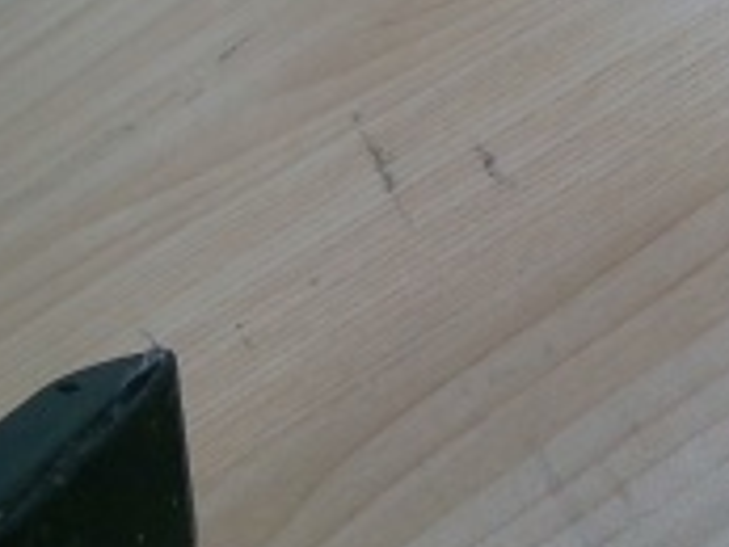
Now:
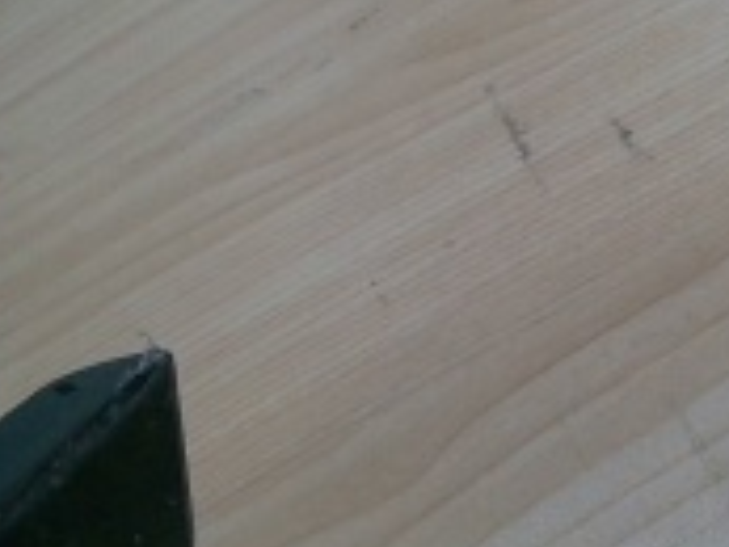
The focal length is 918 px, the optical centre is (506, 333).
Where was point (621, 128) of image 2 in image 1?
[485, 154]
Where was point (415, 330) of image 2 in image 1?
[279, 373]
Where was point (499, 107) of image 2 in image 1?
[365, 136]
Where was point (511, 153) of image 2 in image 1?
[377, 184]
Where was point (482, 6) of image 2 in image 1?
[351, 31]
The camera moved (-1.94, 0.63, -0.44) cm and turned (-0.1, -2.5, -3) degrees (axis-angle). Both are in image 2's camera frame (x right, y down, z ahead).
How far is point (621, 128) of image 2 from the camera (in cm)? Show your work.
Same point in image 1: (485, 154)
Lens distortion: small
Without the rotation = (485, 154) rotated by (0.1, 2.5, 3) degrees = (534, 152)
Shift in x = 534 - 621 = -87 px
Pixels from centre = 534 - 506 = 28 px
Depth = (focal length * move right - pixels from centre * move ahead) / shift = (918 * (-1.94) - 28 * (-0.44)) / (-87) = (-1780.92 - (-12.32)) / (-87) = -1768.6 / (-87) = 20.3 cm
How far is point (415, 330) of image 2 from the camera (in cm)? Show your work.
Same point in image 1: (279, 373)
Lens distortion: small
Without the rotation = (279, 373) rotated by (0.1, 2.5, 3) degrees = (319, 360)
Shift in x = 319 - 415 = -96 px
Pixels from centre = 319 - 506 = -187 px
Depth = (focal length * move right - pixels from centre * move ahead) / shift = (918 * (-1.94) - (-187) * (-0.44)) / (-96) = (-1780.92 - 82.28) / (-96) = -1863.2 / (-96) = 19.4 cm
